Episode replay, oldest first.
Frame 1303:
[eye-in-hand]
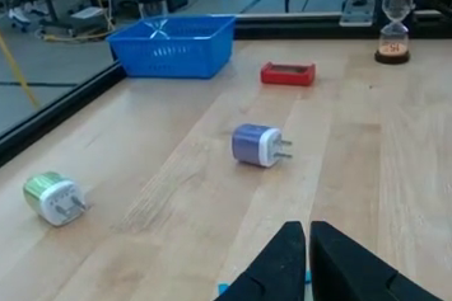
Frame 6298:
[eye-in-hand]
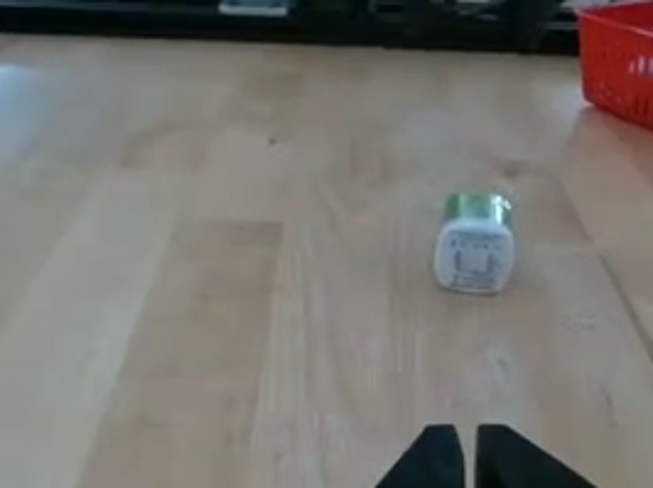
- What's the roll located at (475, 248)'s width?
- 3.1 cm
